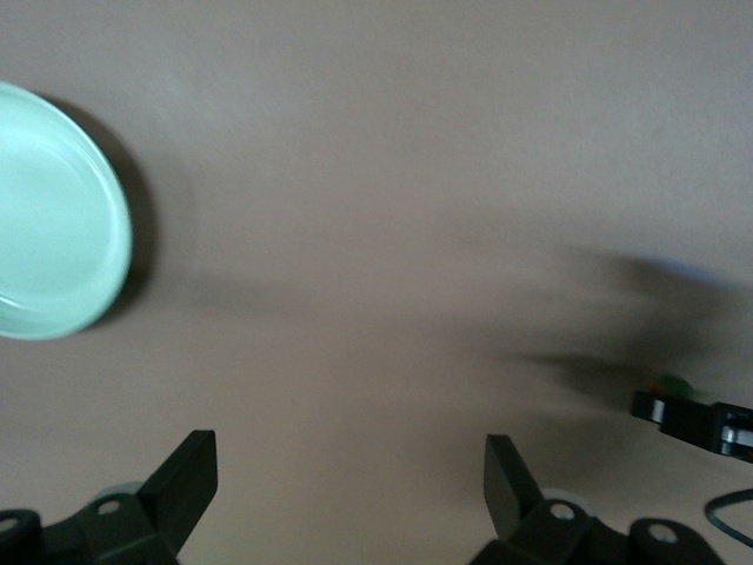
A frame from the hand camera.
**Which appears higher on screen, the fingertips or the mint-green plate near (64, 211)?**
the mint-green plate near (64, 211)

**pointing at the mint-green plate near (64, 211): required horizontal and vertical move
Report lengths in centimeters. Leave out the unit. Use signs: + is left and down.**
(+24.9, -10.6)

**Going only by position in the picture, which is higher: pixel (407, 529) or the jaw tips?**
the jaw tips

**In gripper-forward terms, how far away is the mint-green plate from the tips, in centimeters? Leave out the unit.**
21.6

